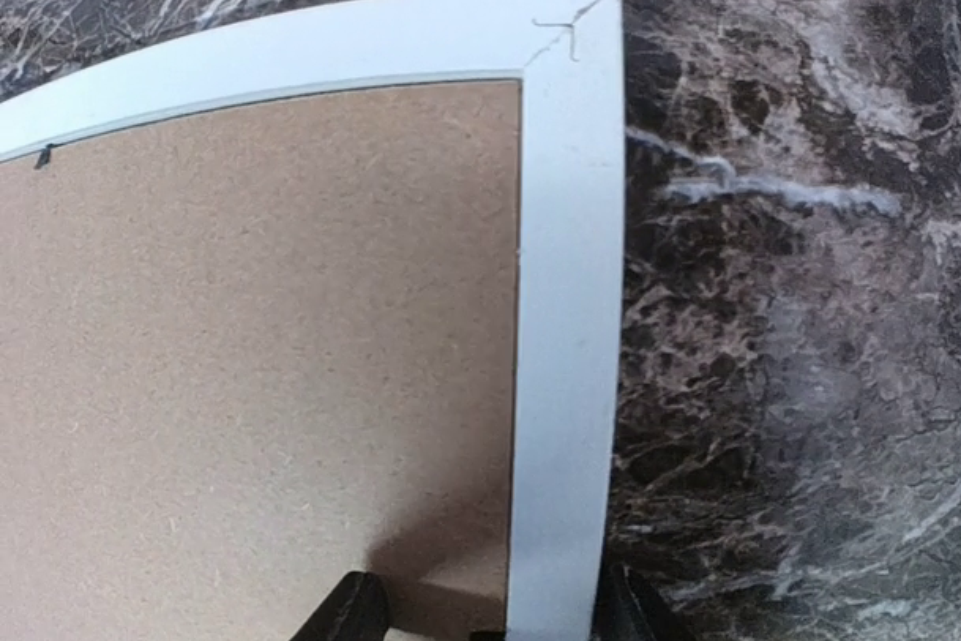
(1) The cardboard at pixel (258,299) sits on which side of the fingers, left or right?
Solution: From what I can see, left.
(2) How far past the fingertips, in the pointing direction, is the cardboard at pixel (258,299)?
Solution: 23 millimeters in the pointing direction.
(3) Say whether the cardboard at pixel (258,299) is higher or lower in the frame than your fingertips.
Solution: The cardboard at pixel (258,299) is higher in the frame.
